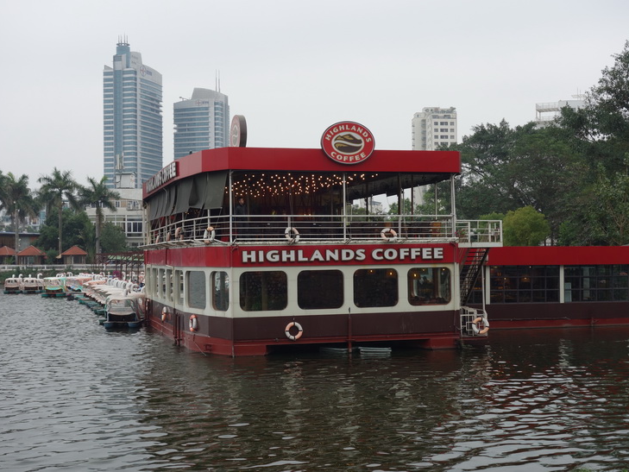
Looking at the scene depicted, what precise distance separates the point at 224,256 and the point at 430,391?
10482 mm

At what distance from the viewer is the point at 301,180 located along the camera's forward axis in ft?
126

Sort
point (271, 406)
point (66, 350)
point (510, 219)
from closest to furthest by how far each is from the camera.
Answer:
point (271, 406)
point (66, 350)
point (510, 219)

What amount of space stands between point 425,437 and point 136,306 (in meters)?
33.0

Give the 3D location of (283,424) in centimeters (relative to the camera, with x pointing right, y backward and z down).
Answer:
(-89, -2027, 540)

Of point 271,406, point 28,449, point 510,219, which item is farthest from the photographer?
point 510,219

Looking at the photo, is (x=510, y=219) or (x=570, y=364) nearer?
(x=570, y=364)

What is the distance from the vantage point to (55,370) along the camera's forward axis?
3026 centimetres

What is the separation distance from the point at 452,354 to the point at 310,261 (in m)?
7.83

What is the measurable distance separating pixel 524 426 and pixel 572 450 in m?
2.35

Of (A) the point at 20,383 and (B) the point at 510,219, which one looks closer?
(A) the point at 20,383

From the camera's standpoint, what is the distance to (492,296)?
4180cm

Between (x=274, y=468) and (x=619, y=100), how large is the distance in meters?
53.1

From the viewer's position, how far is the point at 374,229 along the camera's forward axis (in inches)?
1393

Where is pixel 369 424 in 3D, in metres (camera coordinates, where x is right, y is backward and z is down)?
(1.57, -20.18, 5.39)

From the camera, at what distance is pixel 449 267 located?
31.8m

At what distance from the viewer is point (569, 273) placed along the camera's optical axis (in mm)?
43150

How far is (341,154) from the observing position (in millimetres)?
31237

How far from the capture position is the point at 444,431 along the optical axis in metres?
19.6

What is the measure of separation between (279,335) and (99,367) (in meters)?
8.06

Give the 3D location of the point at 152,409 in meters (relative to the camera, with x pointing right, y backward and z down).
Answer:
(-5.17, -22.45, 5.53)

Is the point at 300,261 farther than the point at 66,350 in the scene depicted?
No

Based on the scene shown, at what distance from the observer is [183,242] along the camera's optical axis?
3395cm
